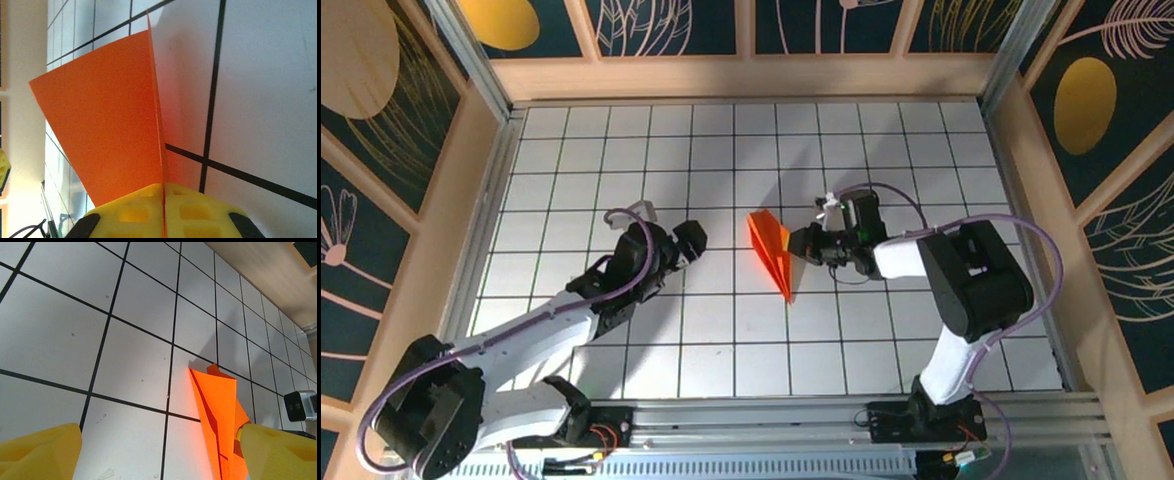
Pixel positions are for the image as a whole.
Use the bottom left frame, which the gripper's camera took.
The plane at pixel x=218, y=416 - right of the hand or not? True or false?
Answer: True
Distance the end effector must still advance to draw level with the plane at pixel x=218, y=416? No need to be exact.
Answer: Approx. 12 centimeters
